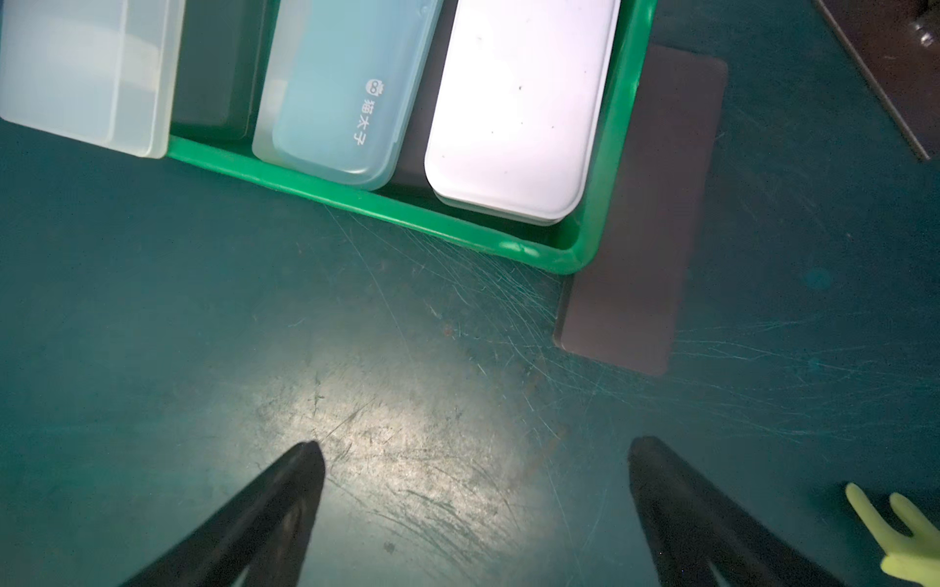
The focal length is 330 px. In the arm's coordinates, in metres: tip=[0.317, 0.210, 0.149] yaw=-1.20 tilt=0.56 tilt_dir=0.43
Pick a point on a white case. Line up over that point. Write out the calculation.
White case: at (507, 160)
Going straight down, the gripper lands at: (479, 378)
Offset right in the picture ≈ 0.015 m
Offset up in the picture ≈ 0.120 m
Picture right, in the arm's axes = (cos(yaw), sin(yaw)) = (cos(-1.20), sin(-1.20)) = (0.362, -0.932)
Picture up, in the arm's axes = (-sin(yaw), cos(yaw)) = (0.932, 0.362)
Move = offset right × picture right + offset up × picture up = 0.015 × (0.362, -0.932) + 0.120 × (0.932, 0.362) = (0.117, 0.029) m
Target = tip + move = (0.317, 0.210) + (0.117, 0.029) = (0.434, 0.239) m
Distance to move = √(0.117² + 0.029²) = 0.121 m
Lined up before moving (within 0.02 m)? 0.121 ≥ 0.02, so no
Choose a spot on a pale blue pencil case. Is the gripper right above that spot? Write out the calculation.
Pale blue pencil case: at (354, 80)
Going straight down, the gripper lands at: (479, 378)
Offset right in the picture ≈ -0.075 m
Offset up in the picture ≈ 0.171 m
Picture right, in the arm's axes = (cos(yaw), sin(yaw)) = (cos(-1.20), sin(-1.20)) = (0.362, -0.932)
Picture up, in the arm's axes = (-sin(yaw), cos(yaw)) = (0.932, 0.362)
Move = offset right × picture right + offset up × picture up = -0.075 × (0.362, -0.932) + 0.171 × (0.932, 0.362) = (0.132, 0.132) m
Target = tip + move = (0.317, 0.210) + (0.132, 0.132) = (0.449, 0.342) m
Distance to move = √(0.132² + 0.132²) = 0.187 m
Lined up (within 0.02 m)? 0.187 ≥ 0.02, so no
